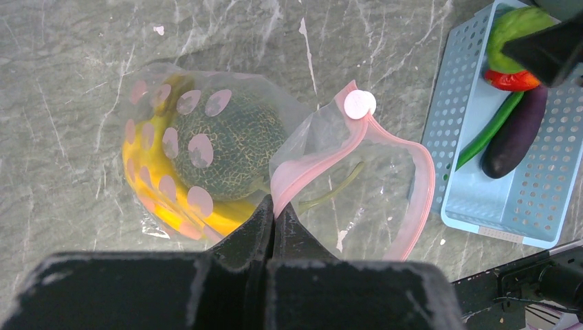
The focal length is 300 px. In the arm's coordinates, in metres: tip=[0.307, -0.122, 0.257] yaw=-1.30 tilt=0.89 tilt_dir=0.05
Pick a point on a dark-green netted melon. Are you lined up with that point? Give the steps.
Dark-green netted melon: pixel (243, 132)
Going straight down, the gripper lands at: (236, 175)
Error right in the image ≈ -0.007 m, after correcting for the viewing angle (in raw pixels, the point is right of the landing spot)
Error up in the image ≈ 0.043 m
Image right, in the arm's axes = (cos(yaw), sin(yaw)) = (cos(-1.30), sin(-1.30)) = (0.267, -0.964)
Image up, in the arm's axes = (-sin(yaw), cos(yaw)) = (0.964, 0.267)
Move = error right × image right + error up × image up = -0.007 × (0.267, -0.964) + 0.043 × (0.964, 0.267) = (0.040, 0.018) m
New position = tip + move = (0.307, -0.122) + (0.040, 0.018) = (0.347, -0.104) m
Distance to move = √(0.040² + 0.018²) = 0.044 m
Lined up (within 0.02 m)? 0.044 ≥ 0.02, so no
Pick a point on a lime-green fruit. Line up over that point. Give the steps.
Lime-green fruit: pixel (527, 20)
Going straight down, the gripper lands at: (236, 175)
Error right in the image ≈ 0.330 m
Error up in the image ≈ 0.190 m
Image right, in the arm's axes = (cos(yaw), sin(yaw)) = (cos(-1.30), sin(-1.30)) = (0.267, -0.964)
Image up, in the arm's axes = (-sin(yaw), cos(yaw)) = (0.964, 0.267)
Move = error right × image right + error up × image up = 0.330 × (0.267, -0.964) + 0.190 × (0.964, 0.267) = (0.271, -0.267) m
New position = tip + move = (0.307, -0.122) + (0.271, -0.267) = (0.578, -0.389) m
Distance to move = √(0.271² + (-0.267)²) = 0.380 m
Lined up already (within 0.02 m)? 0.380 ≥ 0.02, so no
